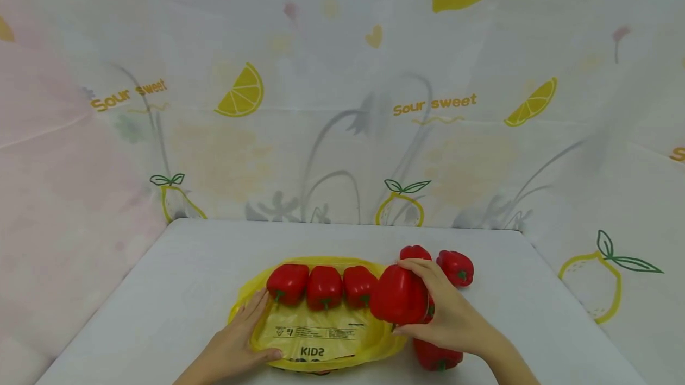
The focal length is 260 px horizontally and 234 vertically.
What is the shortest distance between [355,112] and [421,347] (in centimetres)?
48.7

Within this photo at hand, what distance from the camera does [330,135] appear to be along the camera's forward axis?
55.3cm

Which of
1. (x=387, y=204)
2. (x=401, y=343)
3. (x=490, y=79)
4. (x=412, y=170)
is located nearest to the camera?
(x=401, y=343)

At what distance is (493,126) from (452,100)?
0.118 meters

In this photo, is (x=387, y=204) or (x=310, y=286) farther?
(x=387, y=204)

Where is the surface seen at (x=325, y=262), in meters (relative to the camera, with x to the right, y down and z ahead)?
(-0.036, 0.162, 0.538)

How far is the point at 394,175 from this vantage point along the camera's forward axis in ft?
2.054

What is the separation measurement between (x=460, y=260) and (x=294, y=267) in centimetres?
35.4

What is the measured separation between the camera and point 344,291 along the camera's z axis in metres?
0.497

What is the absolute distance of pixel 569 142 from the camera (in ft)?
1.751

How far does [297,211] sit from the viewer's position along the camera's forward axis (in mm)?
686

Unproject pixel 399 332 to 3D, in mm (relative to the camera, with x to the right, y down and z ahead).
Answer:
(73, 199, 325)

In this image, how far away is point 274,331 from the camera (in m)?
0.465

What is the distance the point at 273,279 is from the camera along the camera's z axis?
0.495 m

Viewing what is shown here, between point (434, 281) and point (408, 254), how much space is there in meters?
0.241

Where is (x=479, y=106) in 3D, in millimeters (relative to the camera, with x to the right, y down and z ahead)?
(274, -192, 503)

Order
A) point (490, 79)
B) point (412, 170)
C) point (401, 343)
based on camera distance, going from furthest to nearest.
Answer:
1. point (412, 170)
2. point (490, 79)
3. point (401, 343)

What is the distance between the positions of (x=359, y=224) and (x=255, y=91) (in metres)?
0.441

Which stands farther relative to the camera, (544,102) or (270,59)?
(544,102)

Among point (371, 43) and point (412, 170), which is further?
point (412, 170)

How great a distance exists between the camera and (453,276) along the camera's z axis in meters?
0.528

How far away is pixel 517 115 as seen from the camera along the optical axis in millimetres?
517

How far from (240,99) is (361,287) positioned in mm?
457
